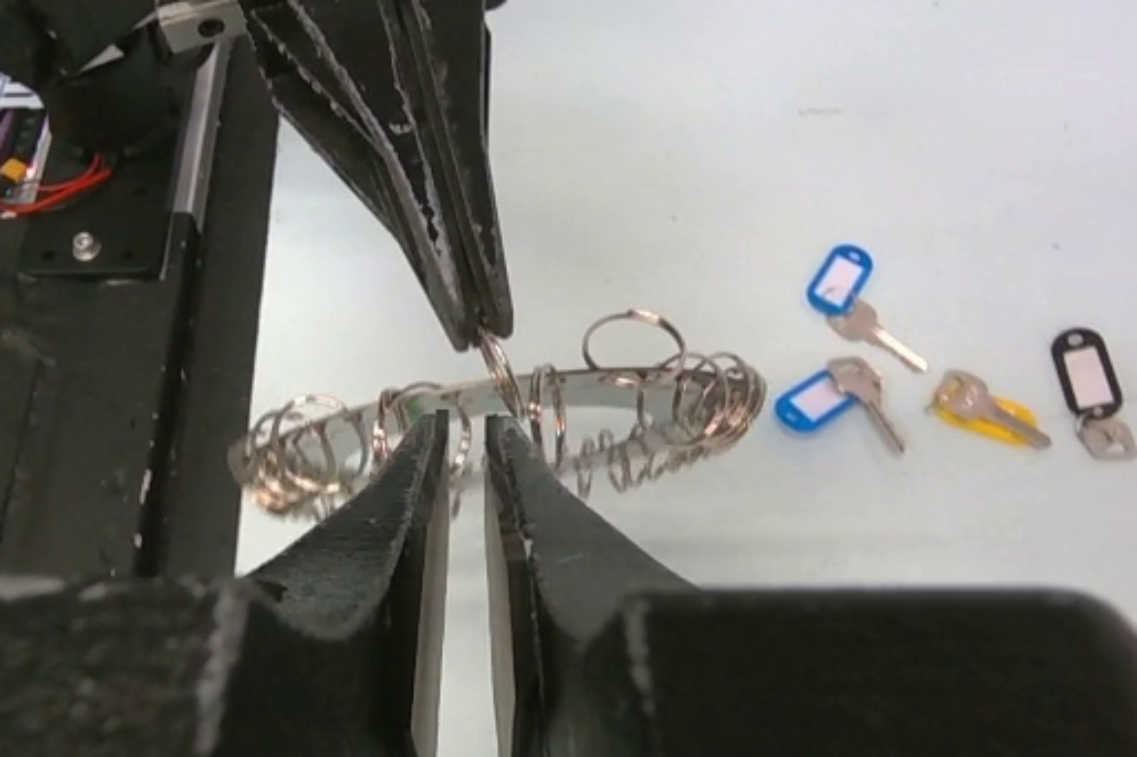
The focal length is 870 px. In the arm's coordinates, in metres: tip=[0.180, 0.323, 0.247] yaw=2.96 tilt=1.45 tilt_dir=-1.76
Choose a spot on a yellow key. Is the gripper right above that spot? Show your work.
Yellow key: pixel (981, 428)
Going straight down, the gripper lands at: (448, 685)
Offset right in the picture ≈ 0.250 m
Offset up in the picture ≈ 0.112 m
Picture right, in the arm's axes = (cos(yaw), sin(yaw)) = (cos(2.96), sin(2.96)) = (-0.984, 0.181)
Picture up, in the arm's axes = (-sin(yaw), cos(yaw)) = (-0.181, -0.984)
Move = offset right × picture right + offset up × picture up = 0.250 × (-0.984, 0.181) + 0.112 × (-0.181, -0.984) = (-0.266, -0.065) m
New position = tip + move = (0.180, 0.323) + (-0.266, -0.065) = (-0.086, 0.258) m
Distance to move = √((-0.266)² + (-0.065)²) = 0.274 m
Lined up (within 0.02 m)? 0.274 ≥ 0.02, so no
